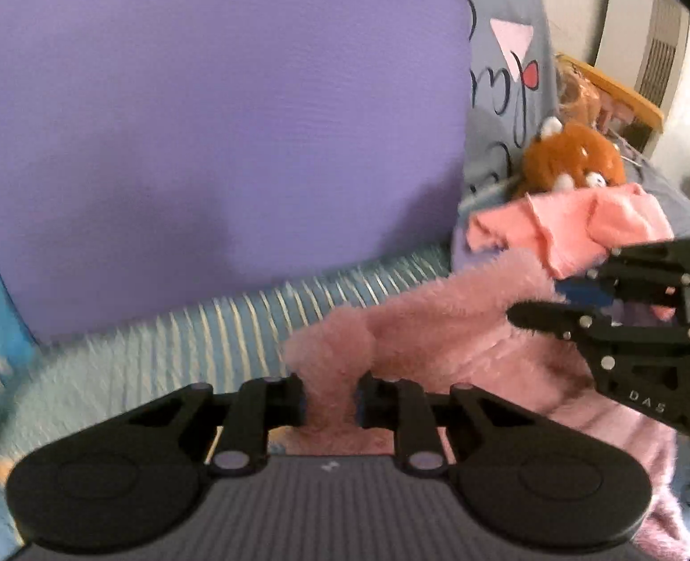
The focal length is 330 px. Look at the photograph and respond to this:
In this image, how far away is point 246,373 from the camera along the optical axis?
0.268m

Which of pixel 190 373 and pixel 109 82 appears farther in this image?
pixel 190 373

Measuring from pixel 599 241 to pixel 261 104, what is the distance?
0.344 m

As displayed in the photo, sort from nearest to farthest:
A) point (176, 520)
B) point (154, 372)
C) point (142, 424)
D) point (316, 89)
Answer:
point (176, 520), point (142, 424), point (316, 89), point (154, 372)

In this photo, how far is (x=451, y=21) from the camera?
19.3 centimetres

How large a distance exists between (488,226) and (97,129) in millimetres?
354

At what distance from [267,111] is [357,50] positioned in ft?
0.250

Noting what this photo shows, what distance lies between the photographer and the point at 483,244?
1.066 feet

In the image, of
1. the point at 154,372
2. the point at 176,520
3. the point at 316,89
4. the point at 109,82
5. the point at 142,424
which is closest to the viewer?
the point at 176,520

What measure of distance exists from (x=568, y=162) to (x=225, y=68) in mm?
377

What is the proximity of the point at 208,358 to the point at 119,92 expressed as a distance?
0.741 feet

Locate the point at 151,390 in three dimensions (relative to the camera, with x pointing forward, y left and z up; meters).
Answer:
(0.243, 0.170, -0.097)

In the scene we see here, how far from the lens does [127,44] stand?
12.8 centimetres

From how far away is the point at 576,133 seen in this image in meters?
0.311

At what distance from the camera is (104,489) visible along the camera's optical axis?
0.129ft

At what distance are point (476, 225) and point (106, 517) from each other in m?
0.361

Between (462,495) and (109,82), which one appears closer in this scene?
(462,495)

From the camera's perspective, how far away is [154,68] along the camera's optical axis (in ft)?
0.476

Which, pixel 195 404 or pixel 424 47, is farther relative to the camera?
pixel 424 47

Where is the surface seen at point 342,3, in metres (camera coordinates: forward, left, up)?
(0.163, 0.000, 0.186)

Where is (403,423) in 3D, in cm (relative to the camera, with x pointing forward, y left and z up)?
(7.5, -1.5, -3.5)

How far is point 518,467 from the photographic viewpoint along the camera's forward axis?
0.052 meters

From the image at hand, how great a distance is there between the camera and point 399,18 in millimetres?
181
